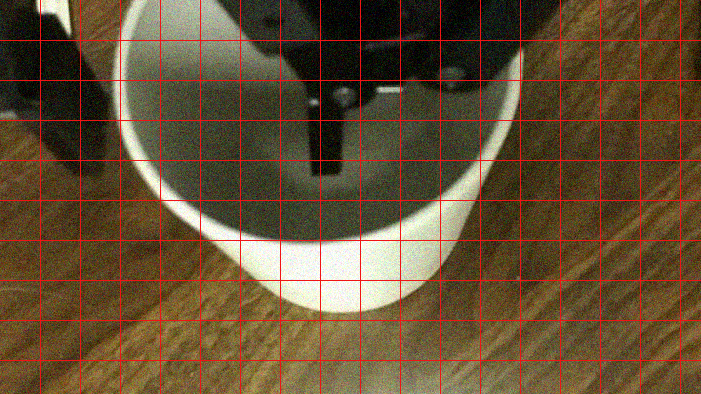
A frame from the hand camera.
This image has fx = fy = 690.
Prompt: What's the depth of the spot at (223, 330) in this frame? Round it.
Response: 9 inches.

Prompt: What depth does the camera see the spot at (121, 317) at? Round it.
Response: 9 inches.

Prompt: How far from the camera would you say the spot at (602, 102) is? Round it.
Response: 10 inches.

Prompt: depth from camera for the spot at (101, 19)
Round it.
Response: 10 inches.

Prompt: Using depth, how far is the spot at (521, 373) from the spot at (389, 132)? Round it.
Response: 4 inches.

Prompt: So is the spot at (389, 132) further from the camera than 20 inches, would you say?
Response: No.

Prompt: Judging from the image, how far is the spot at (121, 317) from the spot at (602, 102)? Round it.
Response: 7 inches.

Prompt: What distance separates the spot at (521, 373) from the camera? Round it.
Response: 9 inches.

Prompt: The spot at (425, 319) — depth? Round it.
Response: 9 inches.

